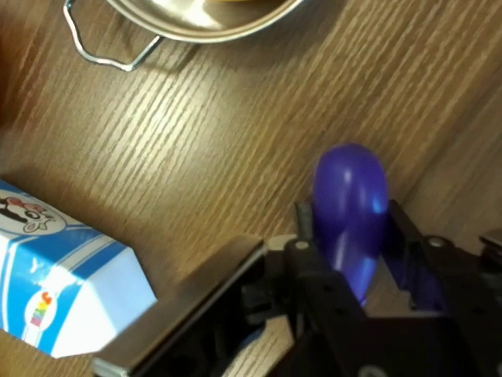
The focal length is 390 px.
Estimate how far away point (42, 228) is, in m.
0.17
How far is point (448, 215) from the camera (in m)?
0.17
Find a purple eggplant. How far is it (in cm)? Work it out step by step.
Location: (349, 180)
Endpoints: (313, 224), (386, 224)
Size in pixels = 386 - 313 = 73 px
Physical size ≈ 2.8 cm
Distance from the camera = focal length · physical size / size in pixels = 390 · 2.8 / 73 = 15.0 cm
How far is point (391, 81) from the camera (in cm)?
16.6
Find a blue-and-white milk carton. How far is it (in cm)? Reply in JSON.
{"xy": [32, 265], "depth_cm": 15.3}
